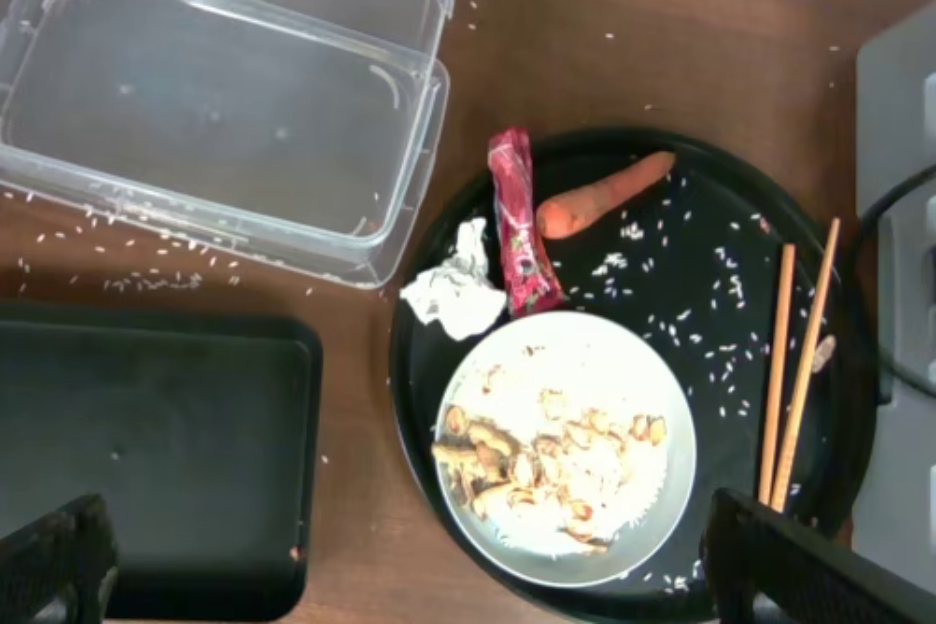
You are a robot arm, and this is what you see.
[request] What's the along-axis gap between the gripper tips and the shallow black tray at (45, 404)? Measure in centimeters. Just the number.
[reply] 26.5
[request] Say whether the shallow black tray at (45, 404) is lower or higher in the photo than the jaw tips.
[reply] higher
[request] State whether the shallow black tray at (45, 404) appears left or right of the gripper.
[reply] left
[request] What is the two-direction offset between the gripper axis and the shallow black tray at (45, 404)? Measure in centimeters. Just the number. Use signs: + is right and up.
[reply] -24.8, -16.3
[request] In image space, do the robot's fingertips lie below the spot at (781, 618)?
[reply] no
